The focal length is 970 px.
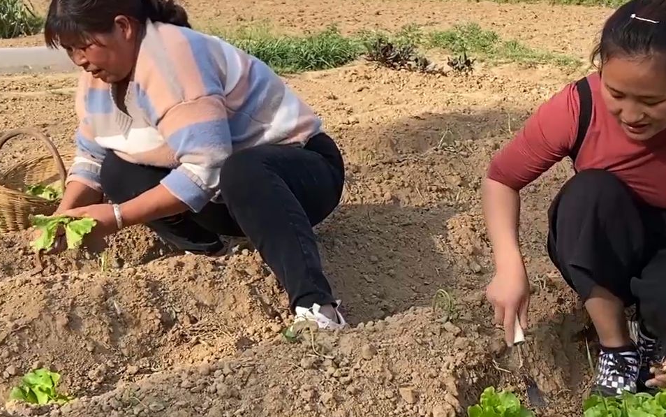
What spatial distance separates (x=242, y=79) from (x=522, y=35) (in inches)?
361

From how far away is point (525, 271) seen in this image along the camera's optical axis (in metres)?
2.74

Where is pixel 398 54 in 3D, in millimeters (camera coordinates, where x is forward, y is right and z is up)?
(8848, 604, 1403)

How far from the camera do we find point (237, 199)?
10.6ft

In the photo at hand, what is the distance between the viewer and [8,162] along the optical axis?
5428 millimetres

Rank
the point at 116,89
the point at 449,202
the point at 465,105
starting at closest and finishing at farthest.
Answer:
the point at 116,89, the point at 449,202, the point at 465,105

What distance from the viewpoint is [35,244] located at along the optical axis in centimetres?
341

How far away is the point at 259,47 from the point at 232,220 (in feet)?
19.4

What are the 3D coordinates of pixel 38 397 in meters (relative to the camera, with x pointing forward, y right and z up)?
(2.96, -0.89, -0.57)

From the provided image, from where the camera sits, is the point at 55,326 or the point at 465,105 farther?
the point at 465,105

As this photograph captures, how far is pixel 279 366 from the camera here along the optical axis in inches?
112

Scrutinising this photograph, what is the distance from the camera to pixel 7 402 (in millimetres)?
3097

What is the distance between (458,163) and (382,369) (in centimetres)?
259

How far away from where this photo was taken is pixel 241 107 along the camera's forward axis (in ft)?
11.3

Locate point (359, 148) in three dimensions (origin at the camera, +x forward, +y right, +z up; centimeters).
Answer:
(566, 16, 35)

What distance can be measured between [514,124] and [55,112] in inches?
127

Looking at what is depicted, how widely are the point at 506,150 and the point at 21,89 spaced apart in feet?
19.4

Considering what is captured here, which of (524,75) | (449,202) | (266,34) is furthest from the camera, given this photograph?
(266,34)

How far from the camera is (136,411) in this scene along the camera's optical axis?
262 centimetres

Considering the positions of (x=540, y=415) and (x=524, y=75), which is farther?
(x=524, y=75)

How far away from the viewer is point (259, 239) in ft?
10.8

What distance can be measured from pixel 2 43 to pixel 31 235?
8.13 meters

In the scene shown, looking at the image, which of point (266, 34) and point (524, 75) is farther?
point (266, 34)
